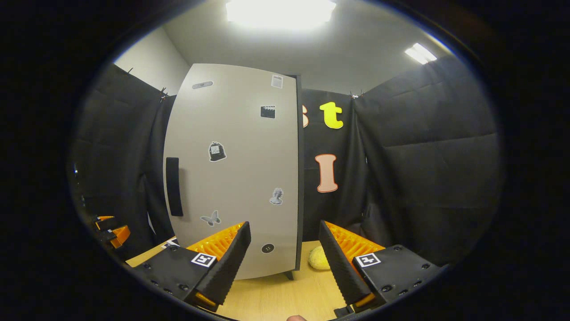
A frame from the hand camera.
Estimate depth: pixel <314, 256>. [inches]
I'd estimate 20.2 inches.

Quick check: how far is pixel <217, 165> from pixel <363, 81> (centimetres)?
156.5 centimetres

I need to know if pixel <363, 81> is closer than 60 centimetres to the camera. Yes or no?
No.

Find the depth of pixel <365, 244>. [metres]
It's about 0.088 metres away.

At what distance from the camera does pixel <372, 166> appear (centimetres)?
Its depth is about 89.4 centimetres.

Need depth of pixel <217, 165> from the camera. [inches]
Roughly 11.8 inches.

